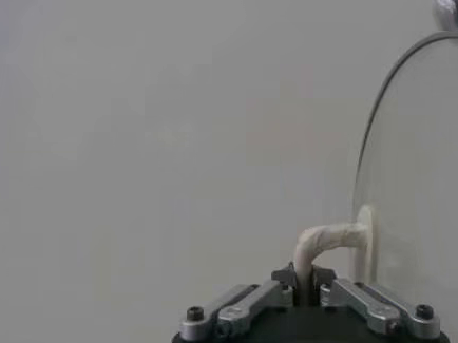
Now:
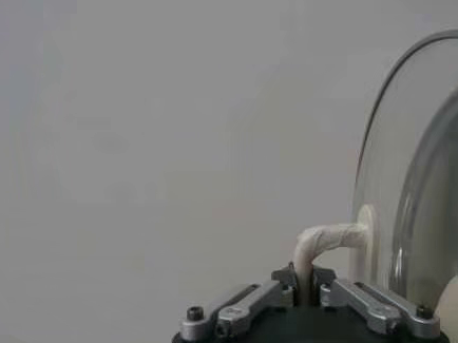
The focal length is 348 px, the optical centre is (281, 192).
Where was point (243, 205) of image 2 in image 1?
out of view
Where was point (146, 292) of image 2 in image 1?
[220, 68]
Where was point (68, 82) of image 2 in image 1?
out of view
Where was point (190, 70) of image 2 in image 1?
out of view
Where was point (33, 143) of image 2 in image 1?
out of view
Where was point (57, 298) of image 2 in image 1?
[149, 77]
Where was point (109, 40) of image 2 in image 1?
out of view
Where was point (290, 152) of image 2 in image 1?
out of view
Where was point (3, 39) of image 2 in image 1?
out of view
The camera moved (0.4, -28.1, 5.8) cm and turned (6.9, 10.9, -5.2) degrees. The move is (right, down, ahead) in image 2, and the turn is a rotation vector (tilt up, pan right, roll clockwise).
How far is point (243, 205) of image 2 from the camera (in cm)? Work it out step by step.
Same point in image 1: out of view, so can't triangulate
Depth ≈ 52.3 cm
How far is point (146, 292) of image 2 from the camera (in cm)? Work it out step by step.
Same point in image 1: (220, 68)
Lens distortion: small
Corrected for the turn = (220, 68) rotated by (-6.9, -10.9, 5.2) degrees = (162, 101)
Disparity in y = 101 - 292 = -191 px
Pixels from centre = 101 - 192 = -91 px
Depth = (focal length × move down - pixels from centre × move ahead) / disparity = (348 × (-28.1) - (-91) × 5.8) / (-191) = (-9778.8 - (-527.8)) / (-191) = -9251 / (-191) = 48.4 cm
